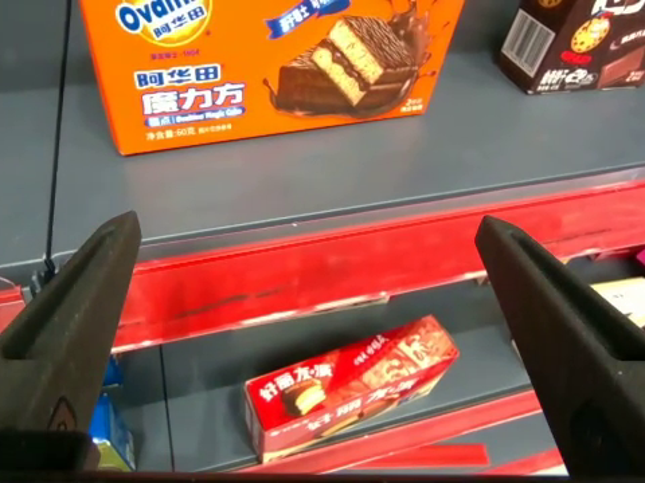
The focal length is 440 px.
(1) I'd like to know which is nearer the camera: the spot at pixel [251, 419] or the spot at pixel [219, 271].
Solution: The spot at pixel [219, 271]
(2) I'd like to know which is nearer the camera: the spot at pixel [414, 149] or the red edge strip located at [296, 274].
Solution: The red edge strip located at [296, 274]
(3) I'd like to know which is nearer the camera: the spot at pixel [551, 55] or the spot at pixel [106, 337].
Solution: The spot at pixel [106, 337]
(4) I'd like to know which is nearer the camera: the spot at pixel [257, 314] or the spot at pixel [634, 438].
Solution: The spot at pixel [634, 438]
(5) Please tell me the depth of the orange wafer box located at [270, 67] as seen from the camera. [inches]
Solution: 8.4 inches
